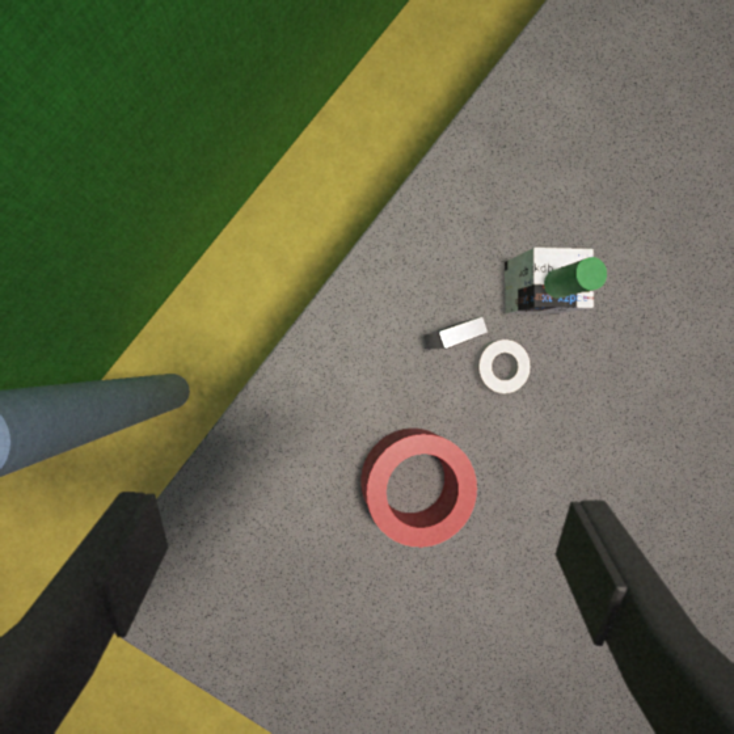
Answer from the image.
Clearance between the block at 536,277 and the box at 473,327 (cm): 5.1
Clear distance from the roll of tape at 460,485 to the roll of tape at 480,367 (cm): 7.5
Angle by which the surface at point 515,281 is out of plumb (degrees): 0
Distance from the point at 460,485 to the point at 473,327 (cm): 16.2
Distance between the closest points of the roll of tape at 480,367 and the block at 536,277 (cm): 3.2
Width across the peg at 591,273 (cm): 3.0
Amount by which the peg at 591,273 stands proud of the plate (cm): 5.5
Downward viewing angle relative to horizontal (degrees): 82
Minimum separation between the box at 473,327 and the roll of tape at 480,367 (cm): 2.1
